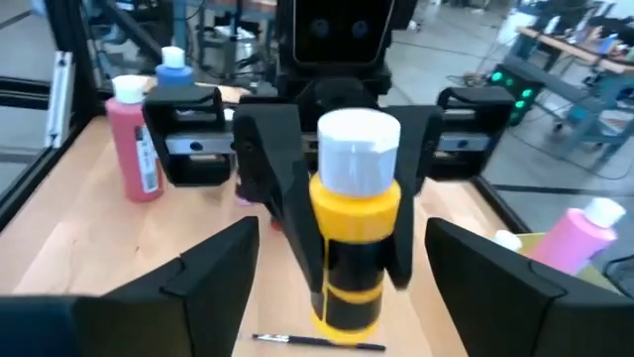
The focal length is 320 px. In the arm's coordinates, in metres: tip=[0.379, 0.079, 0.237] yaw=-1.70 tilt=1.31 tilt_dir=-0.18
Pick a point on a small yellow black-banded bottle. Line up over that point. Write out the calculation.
Small yellow black-banded bottle: pixel (355, 189)
Going straight down, the gripper lands at: (346, 230)
Error right in the image ≈ -0.001 m
Error up in the image ≈ 0.002 m
Image right, in the arm's axes = (cos(yaw), sin(yaw)) = (cos(-1.70), sin(-1.70)) = (-0.129, -0.992)
Image up, in the arm's axes = (-sin(yaw), cos(yaw)) = (0.992, -0.129)
Move = error right × image right + error up × image up = -0.001 × (-0.129, -0.992) + 0.002 × (0.992, -0.129) = (0.002, 0.001) m
Target = tip + move = (0.379, 0.079) + (0.002, 0.001) = (0.381, 0.080) m
Length of the move = √(0.002² + 0.001²) = 0.002 m
Lined up before moving (within 0.02 m)? 0.002 < 0.02, so yes
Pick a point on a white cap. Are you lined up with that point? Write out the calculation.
White cap: pixel (358, 130)
Going straight down, the gripper lands at: (346, 230)
Error right in the image ≈ -0.003 m
Error up in the image ≈ 0.012 m
Image right, in the arm's axes = (cos(yaw), sin(yaw)) = (cos(-1.70), sin(-1.70)) = (-0.129, -0.992)
Image up, in the arm's axes = (-sin(yaw), cos(yaw)) = (0.992, -0.129)
Move = error right × image right + error up × image up = -0.003 × (-0.129, -0.992) + 0.012 × (0.992, -0.129) = (0.012, 0.001) m
Target = tip + move = (0.379, 0.079) + (0.012, 0.001) = (0.391, 0.080) m
Length of the move = √(0.012² + 0.001²) = 0.012 m
Lined up (within 0.02 m)? 0.012 < 0.02, so yes
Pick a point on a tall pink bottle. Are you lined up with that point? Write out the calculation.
Tall pink bottle: pixel (140, 165)
Going straight down, the gripper lands at: (346, 230)
Error right in the image ≈ -0.201 m
Error up in the image ≈ 0.254 m
Image right, in the arm's axes = (cos(yaw), sin(yaw)) = (cos(-1.70), sin(-1.70)) = (-0.129, -0.992)
Image up, in the arm's axes = (-sin(yaw), cos(yaw)) = (0.992, -0.129)
Move = error right × image right + error up × image up = -0.201 × (-0.129, -0.992) + 0.254 × (0.992, -0.129) = (0.278, 0.167) m
Target = tip + move = (0.379, 0.079) + (0.278, 0.167) = (0.657, 0.246) m
Length of the move = √(0.278² + 0.167²) = 0.324 m
Lined up (within 0.02 m)? 0.324 ≥ 0.02, so no
